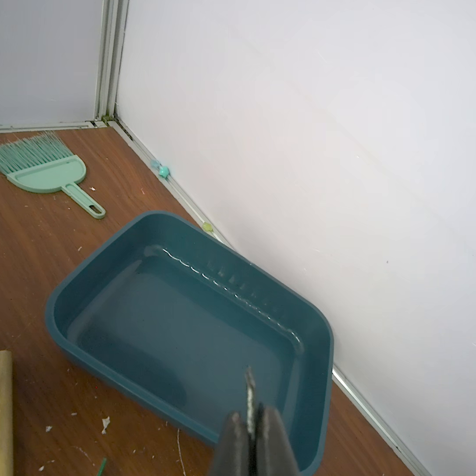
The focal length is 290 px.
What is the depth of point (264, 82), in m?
0.45
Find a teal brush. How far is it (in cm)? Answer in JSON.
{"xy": [36, 161], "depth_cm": 51.9}
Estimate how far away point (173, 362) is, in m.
0.41
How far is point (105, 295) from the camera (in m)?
0.41
